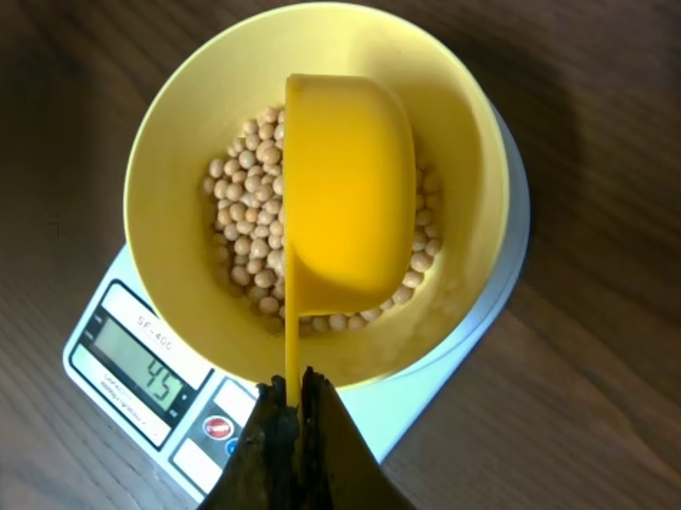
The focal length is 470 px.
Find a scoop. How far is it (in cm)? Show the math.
Pixel: (350, 159)
Edge pixels: (284, 240), (412, 240)
Size in pixels = 412 − 284 = 128 px
Real size ≈ 2.9 cm
Depth = focal length × real size / size in pixels = 470 × 2.9 / 128 = 10.6 cm
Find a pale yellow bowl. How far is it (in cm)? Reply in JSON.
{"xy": [311, 37], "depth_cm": 15.0}
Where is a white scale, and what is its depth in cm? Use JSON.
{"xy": [171, 400], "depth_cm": 21.9}
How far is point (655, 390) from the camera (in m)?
0.185
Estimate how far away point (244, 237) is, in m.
0.180
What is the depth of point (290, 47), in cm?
15.5
